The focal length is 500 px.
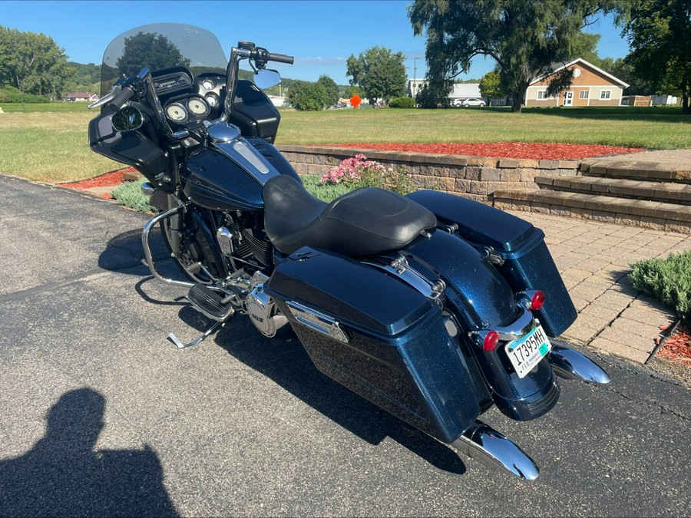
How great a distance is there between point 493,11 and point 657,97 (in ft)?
177

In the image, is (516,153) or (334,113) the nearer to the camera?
(516,153)

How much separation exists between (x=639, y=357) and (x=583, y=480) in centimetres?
125

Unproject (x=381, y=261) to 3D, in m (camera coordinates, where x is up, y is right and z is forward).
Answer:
(-0.01, 0.16, 2.22)

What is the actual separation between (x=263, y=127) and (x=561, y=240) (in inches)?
140

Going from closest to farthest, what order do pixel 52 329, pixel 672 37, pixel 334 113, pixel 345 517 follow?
pixel 345 517
pixel 52 329
pixel 672 37
pixel 334 113

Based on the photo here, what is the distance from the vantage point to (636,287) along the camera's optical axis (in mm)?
4016

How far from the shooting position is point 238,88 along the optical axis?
3.85 metres

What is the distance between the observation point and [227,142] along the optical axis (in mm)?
3086

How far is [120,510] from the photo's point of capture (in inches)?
81.7

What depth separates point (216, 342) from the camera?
11.4ft

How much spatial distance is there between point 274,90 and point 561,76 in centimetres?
4157

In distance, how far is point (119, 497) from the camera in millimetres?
2143

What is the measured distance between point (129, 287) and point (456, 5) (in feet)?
129

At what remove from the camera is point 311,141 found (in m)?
13.0

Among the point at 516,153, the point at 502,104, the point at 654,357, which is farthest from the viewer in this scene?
the point at 502,104

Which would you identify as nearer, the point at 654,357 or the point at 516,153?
the point at 654,357

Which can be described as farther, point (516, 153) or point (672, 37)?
point (672, 37)

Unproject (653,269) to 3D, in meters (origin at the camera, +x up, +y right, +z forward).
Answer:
(-0.09, 2.46, 4.03)

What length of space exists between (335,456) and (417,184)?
18.5 ft

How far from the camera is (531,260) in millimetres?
2445

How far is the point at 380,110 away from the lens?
43750 mm

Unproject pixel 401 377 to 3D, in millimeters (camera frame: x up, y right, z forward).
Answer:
(-439, 205, 1858)
